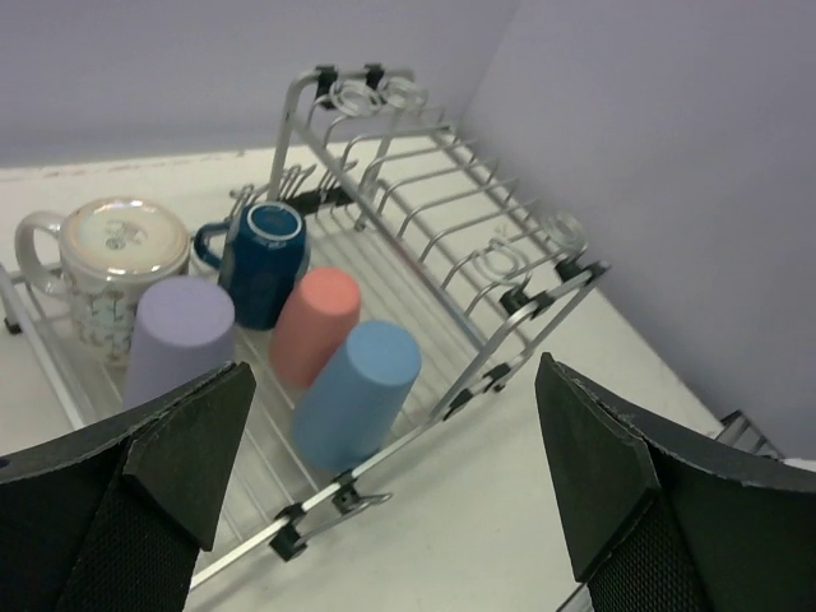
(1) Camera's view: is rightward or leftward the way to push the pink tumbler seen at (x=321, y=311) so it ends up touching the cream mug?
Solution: leftward
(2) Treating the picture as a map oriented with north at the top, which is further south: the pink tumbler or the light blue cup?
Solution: the light blue cup
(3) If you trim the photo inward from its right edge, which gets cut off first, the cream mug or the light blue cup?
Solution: the light blue cup
